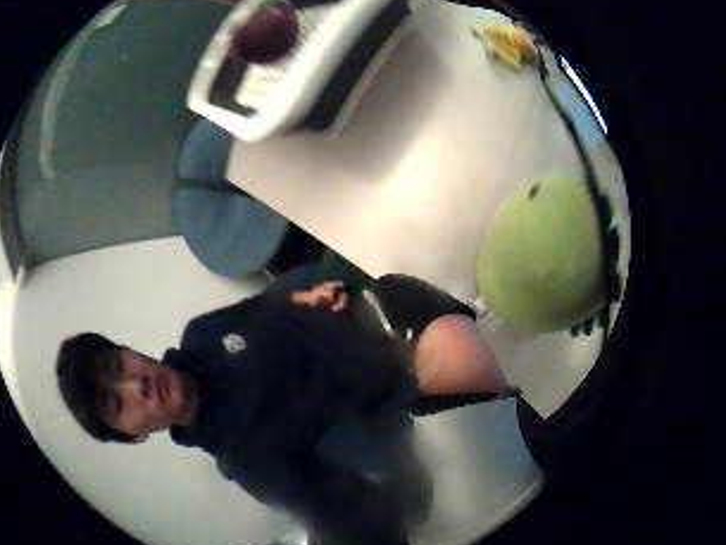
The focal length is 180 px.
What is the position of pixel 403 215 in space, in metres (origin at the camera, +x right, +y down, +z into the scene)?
(0.047, -0.063, 0.204)

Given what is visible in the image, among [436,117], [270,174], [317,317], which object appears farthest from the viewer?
[317,317]

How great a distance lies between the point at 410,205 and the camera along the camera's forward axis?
199 millimetres

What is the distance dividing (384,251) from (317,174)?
138 millimetres

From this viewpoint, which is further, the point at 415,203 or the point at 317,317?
the point at 317,317

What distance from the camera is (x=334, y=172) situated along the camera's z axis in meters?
0.219

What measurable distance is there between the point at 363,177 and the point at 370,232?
0.222 ft

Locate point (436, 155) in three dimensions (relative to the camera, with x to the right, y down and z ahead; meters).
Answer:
(0.085, -0.121, 0.173)

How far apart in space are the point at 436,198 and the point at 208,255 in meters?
1.096

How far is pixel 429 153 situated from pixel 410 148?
0.071 feet

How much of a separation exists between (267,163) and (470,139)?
0.979 feet

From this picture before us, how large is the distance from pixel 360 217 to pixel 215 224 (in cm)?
96.1

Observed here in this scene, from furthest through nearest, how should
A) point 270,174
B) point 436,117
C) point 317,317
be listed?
1. point 317,317
2. point 270,174
3. point 436,117

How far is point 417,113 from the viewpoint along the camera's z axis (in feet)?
0.533

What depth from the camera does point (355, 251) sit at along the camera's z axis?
23.8 cm

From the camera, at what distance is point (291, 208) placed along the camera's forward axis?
258 mm

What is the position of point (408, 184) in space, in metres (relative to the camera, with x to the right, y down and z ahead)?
(0.053, -0.096, 0.193)

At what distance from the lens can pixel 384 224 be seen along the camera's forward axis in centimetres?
21.6

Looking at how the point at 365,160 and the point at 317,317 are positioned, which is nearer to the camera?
the point at 365,160

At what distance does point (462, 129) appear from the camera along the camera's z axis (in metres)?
0.153

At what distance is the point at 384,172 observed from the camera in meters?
0.198

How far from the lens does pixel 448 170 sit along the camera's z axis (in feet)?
0.569

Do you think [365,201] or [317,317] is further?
[317,317]
